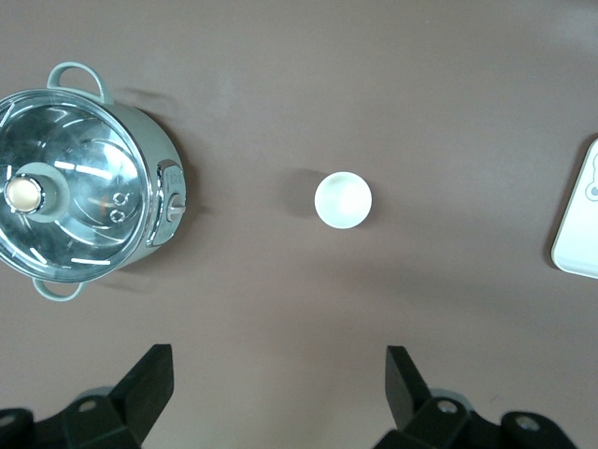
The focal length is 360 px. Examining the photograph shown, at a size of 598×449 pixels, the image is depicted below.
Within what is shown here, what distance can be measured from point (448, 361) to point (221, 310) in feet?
1.307

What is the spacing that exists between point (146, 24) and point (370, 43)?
336mm

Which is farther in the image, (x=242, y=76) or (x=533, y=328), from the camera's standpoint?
(x=533, y=328)

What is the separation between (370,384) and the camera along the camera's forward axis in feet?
2.077

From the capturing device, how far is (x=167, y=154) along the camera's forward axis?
50.5 centimetres

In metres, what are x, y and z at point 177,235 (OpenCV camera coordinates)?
(-0.204, 0.011, 0.595)

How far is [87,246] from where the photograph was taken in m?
0.508

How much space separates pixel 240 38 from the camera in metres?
0.537

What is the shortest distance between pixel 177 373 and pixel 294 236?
1.071 feet

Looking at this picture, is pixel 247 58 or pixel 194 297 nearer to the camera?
pixel 247 58

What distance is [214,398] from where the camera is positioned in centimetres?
64.7

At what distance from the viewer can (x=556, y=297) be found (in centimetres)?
59.5

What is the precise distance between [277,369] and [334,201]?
324mm

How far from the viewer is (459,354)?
618 mm

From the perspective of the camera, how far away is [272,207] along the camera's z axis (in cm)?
58.2

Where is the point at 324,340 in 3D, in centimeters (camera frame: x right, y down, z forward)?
(3.9, 19.1, 62.0)

